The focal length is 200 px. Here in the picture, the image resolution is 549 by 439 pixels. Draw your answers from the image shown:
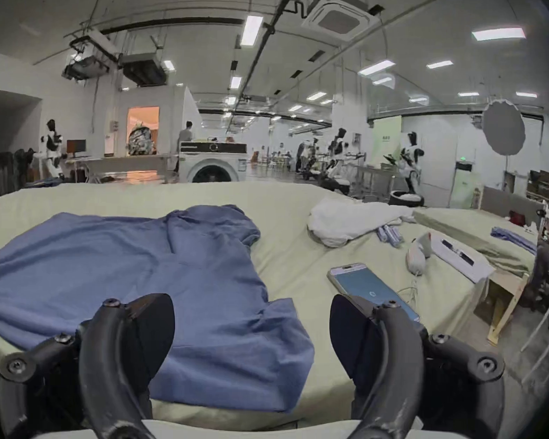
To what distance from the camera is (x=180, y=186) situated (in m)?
0.895

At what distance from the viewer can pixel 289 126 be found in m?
7.485

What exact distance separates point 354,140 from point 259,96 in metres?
4.331

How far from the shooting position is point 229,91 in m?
6.882

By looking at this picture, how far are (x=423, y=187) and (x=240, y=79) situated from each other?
6686 millimetres

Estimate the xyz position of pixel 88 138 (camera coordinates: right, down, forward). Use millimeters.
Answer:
(-5522, -2378, 3785)

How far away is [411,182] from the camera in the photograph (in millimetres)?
3308

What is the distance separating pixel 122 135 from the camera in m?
4.746

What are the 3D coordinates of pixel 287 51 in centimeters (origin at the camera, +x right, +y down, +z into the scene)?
(74.5, -658.0, 598.9)

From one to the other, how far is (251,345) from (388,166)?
507.0 centimetres

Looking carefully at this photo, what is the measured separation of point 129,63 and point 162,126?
234.7cm

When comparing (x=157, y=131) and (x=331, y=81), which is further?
(x=331, y=81)

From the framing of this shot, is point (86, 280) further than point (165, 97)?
No

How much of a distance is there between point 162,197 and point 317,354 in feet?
2.345

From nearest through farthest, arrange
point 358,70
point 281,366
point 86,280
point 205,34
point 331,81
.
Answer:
point 281,366
point 86,280
point 205,34
point 358,70
point 331,81

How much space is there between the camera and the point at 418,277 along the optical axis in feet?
0.927

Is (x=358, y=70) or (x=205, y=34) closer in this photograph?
(x=205, y=34)

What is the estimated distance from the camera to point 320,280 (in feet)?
0.952

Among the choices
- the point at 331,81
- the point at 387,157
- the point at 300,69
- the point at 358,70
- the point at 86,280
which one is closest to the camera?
the point at 86,280

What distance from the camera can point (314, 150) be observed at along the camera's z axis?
6.699m

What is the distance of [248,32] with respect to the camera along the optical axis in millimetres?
2797

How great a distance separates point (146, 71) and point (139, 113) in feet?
5.191

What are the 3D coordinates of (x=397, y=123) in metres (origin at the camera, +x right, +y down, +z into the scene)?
(3.081, -2.250, 3.906)
